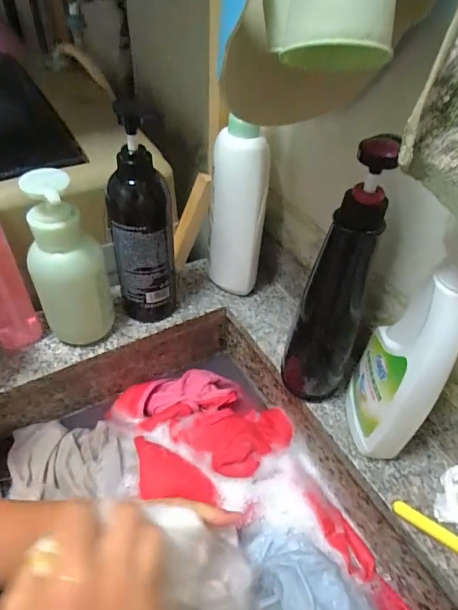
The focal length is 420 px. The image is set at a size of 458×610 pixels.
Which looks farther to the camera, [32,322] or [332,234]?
[32,322]

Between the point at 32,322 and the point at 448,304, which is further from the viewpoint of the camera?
the point at 32,322

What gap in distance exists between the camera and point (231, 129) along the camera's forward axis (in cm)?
45.5

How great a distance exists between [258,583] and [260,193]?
406mm

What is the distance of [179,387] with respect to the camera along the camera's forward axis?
1.842 ft

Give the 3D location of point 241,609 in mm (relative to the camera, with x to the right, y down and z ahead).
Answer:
(11, 273, 373)

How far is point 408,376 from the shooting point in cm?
33.2

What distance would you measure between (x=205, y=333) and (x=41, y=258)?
23.6 cm

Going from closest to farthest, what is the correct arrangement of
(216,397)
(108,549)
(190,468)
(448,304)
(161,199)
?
(108,549)
(448,304)
(161,199)
(190,468)
(216,397)

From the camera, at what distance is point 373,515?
1.404ft

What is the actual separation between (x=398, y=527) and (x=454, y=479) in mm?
69

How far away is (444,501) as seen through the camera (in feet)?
1.27

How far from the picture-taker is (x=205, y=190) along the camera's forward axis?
0.54 m

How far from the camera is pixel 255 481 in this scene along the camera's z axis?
0.48 metres

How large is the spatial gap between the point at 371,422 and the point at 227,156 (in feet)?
1.01

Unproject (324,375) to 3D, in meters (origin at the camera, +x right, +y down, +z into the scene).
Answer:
(0.102, 0.075, 0.440)

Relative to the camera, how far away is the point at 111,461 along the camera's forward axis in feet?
1.57

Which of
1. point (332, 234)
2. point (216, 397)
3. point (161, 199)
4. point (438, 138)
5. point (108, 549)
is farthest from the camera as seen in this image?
point (216, 397)

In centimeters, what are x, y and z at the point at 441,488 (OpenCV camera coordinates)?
(20.2, 17.5, 39.6)

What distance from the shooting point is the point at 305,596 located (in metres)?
0.39

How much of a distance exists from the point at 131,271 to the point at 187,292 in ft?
0.39

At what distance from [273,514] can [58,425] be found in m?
0.28

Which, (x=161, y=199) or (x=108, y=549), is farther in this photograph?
(x=161, y=199)
